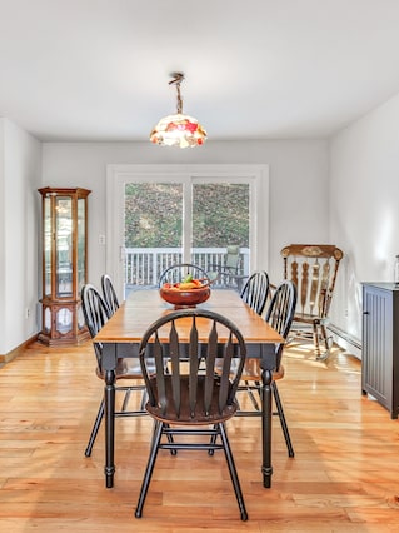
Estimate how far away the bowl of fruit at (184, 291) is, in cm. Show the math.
Edge pixels: (160, 297), (210, 286)
Real size ≈ 30.8 cm
Apparent size = √((210 − 160)² + (297 − 286)²) = 51 px
Focal length ≈ 440 px
Depth = focal length × real size ÷ apparent size = 440 × 30.8 ÷ 51 = 265.7 cm
